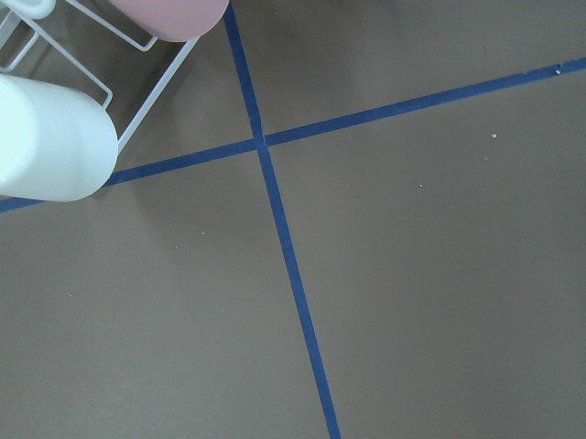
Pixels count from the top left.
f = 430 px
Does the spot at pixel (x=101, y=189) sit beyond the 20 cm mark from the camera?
Yes
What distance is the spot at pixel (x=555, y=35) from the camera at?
36.2 cm
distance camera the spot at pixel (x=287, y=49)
35.7 cm
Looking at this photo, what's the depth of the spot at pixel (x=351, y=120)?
36.3 cm
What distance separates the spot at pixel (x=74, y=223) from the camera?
36.2 cm
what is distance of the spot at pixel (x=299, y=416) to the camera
38.2 cm
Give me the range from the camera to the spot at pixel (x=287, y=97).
36.0 cm
